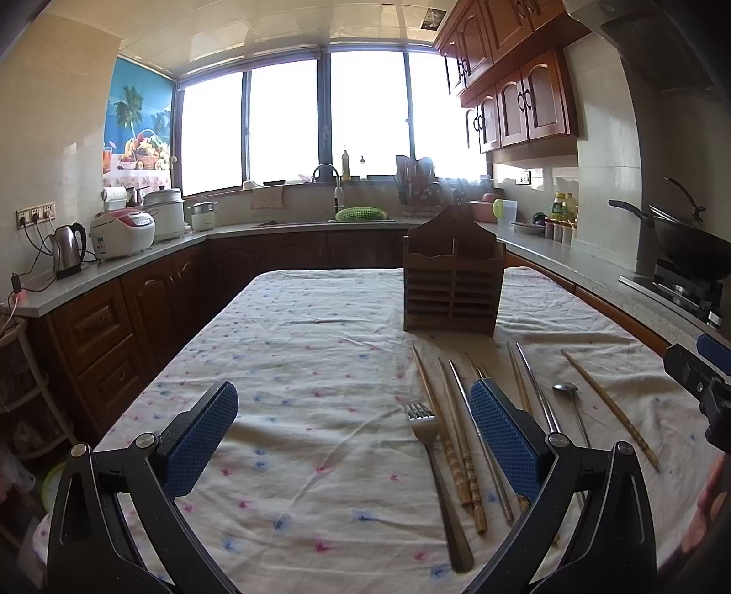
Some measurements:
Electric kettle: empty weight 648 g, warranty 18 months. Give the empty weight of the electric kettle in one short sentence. The electric kettle weighs 648 g when empty.
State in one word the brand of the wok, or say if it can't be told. Unknown
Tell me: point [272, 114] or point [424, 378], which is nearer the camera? In the comparison between point [272, 114] and point [424, 378], the closer to the camera is point [424, 378].
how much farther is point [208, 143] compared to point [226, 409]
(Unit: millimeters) Relative to point [226, 409], point [208, 143] is further back by 1786 millimeters.
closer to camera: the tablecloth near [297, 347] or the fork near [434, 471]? Looking at the tablecloth near [297, 347] and the fork near [434, 471], the camera sits closer to the fork.
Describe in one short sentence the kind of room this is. It is a kitchen with wooden cabinets and a row of windows.
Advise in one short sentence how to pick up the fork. Grip it gently by the middle of its handle, keeping clear of the tines.
